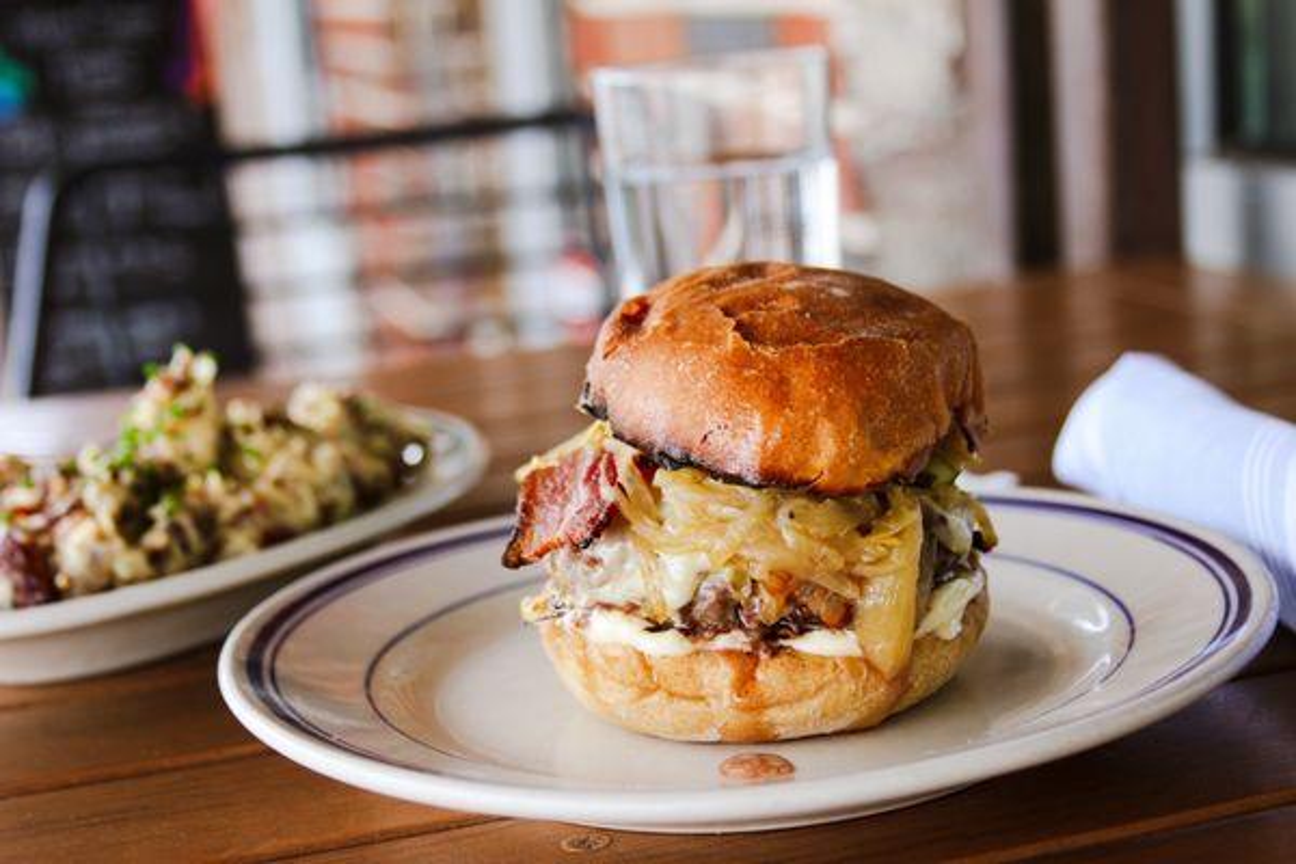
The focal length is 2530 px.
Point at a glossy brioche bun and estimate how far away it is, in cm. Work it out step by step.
Location: (748, 685)
Opposite edges: (567, 685), (951, 677)
Span in the image = sqrt((951 - 567)**2 + (685 - 677)**2) = 384 px
Physical span ~ 9.4 cm
Depth = focal length * physical span / span in the image = 2530 * 9.4 / 384 = 61.9 cm
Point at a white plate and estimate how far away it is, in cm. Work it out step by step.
Location: (532, 750)
Opposite edges: (238, 716), (1266, 638)
Span in the image = sqrt((1266 - 238)**2 + (716 - 638)**2) = 1031 px
Physical span ~ 26.1 cm
Depth = focal length * physical span / span in the image = 2530 * 26.1 / 1031 = 64.0 cm
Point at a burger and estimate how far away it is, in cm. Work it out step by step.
Location: (763, 510)
Opposite edges: (625, 726), (901, 290)
Span in the image = sqrt((901 - 625)**2 + (726 - 290)**2) = 516 px
Physical span ~ 12.7 cm
Depth = focal length * physical span / span in the image = 2530 * 12.7 / 516 = 62.3 cm
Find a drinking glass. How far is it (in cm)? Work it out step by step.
Location: (718, 163)
Opposite edges: (605, 191), (828, 137)
Span in the image = sqrt((828 - 605)**2 + (191 - 137)**2) = 229 px
Physical span ~ 8.9 cm
Depth = focal length * physical span / span in the image = 2530 * 8.9 / 229 = 98.3 cm
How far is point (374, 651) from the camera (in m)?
0.690
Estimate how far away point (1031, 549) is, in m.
0.714
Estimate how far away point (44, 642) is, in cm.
70.8
